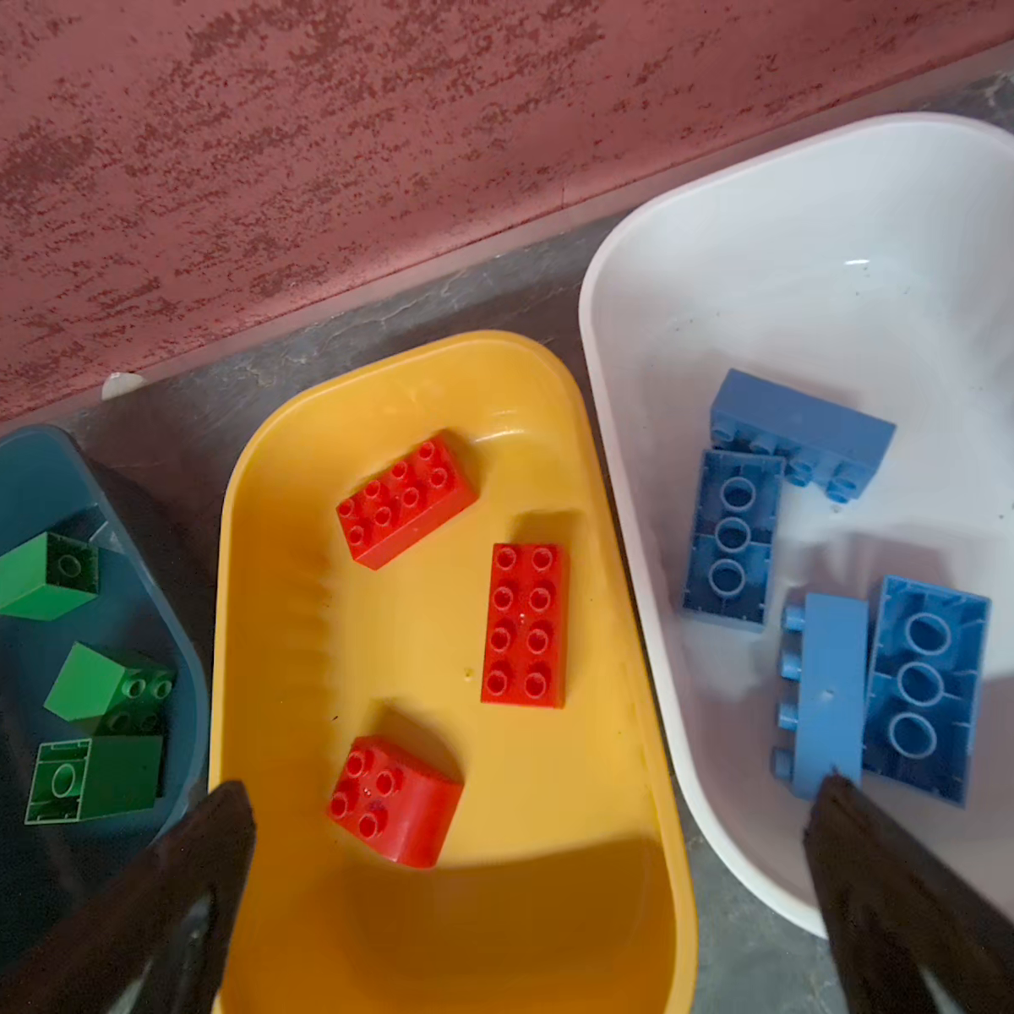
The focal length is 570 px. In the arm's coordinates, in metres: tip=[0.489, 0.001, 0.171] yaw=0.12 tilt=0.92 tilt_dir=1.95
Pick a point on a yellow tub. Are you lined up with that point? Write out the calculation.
Yellow tub: pixel (597, 791)
Where the gripper would land, going straight down: (636, 781)
Offset right in the image ≈ -0.016 m
Offset up in the image ≈ -0.004 m
Image right, in the arm's axes = (cos(yaw), sin(yaw)) = (cos(0.12), sin(0.12)) = (0.993, 0.120)
Image up, in the arm's axes = (-sin(yaw), cos(yaw)) = (-0.120, 0.993)
Move = offset right × image right + offset up × image up = -0.016 × (0.993, 0.120) + (-0.004) × (-0.120, 0.993) = (-0.015, -0.006) m
Target = tip + move = (0.489, 0.001) + (-0.015, -0.006) = (0.474, -0.005) m
Length of the move = √((-0.015)² + (-0.006)²) = 0.016 m
Lined up (within 0.02 m)? 0.016 < 0.02, so yes
